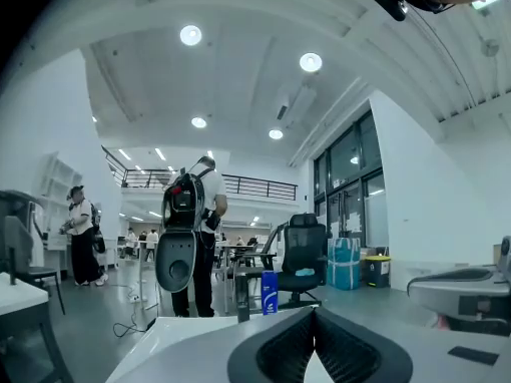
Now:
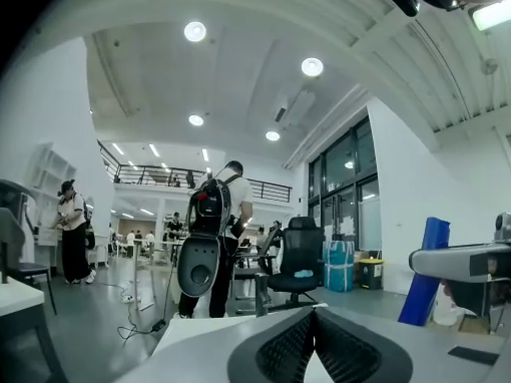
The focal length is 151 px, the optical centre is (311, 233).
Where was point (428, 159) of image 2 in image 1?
[434, 151]
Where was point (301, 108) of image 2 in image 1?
[302, 105]
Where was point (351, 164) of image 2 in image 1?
[356, 160]
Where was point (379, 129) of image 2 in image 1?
[382, 122]
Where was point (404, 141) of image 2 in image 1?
[408, 133]
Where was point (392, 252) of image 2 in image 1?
[399, 249]
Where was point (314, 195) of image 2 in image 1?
[319, 192]
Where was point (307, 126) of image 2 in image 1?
[310, 123]
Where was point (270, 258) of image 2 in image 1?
[270, 256]
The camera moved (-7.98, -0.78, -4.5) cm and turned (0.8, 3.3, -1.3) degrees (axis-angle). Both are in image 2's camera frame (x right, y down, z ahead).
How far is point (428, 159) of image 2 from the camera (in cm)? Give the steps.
Match in image 1: (434, 151)
Lens distortion: too large to triangulate
Estimated depth ≈ 199.4 cm
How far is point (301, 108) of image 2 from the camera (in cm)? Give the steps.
Match in image 1: (302, 105)
Lens distortion: too large to triangulate
Estimated depth ≈ 389.7 cm
